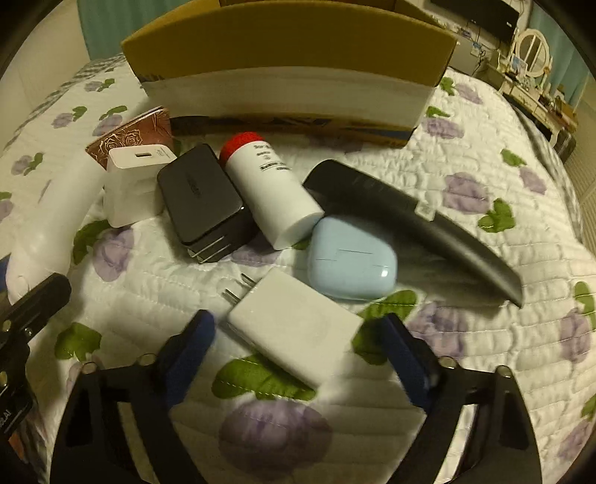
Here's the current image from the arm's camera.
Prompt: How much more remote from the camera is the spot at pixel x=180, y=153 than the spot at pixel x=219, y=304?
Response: Depth difference is 55 millimeters.

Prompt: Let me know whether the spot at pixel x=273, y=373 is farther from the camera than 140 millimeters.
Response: Nope.

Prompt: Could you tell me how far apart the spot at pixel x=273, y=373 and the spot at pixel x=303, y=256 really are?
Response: 67 millimeters

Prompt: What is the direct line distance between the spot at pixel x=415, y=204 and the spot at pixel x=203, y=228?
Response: I get 110 millimeters.

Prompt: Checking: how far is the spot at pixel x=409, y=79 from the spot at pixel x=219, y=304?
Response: Roughly 171 millimeters.

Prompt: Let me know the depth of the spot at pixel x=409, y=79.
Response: Around 97 millimeters.

